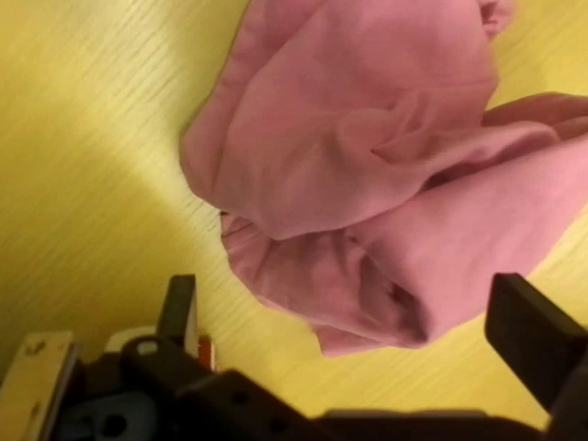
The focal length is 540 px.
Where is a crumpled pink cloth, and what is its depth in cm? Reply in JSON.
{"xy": [366, 141], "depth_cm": 21.7}
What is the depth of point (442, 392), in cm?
37.8
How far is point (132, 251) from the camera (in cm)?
33.0
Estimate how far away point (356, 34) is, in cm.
26.0
